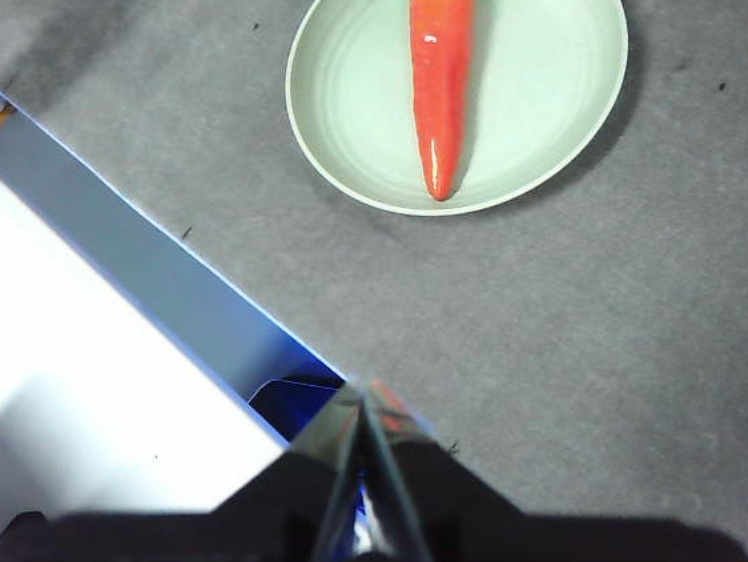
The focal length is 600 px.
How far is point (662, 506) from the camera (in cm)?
28.4
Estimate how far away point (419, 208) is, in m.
0.339
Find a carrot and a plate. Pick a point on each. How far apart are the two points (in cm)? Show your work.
Carrot: at (442, 69), depth ~ 34.1 cm
Plate: at (539, 83), depth ~ 35.5 cm
Offset in the image plane ~ 5.9 cm
Depth offset = 35.5 - 34.1 = 1.4 cm
Distance = sqrt(offset in the image plane**2 + depth offset**2) = sqrt(5.9**2 + 1.4**2) = 6.1 cm
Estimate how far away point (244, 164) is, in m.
0.398
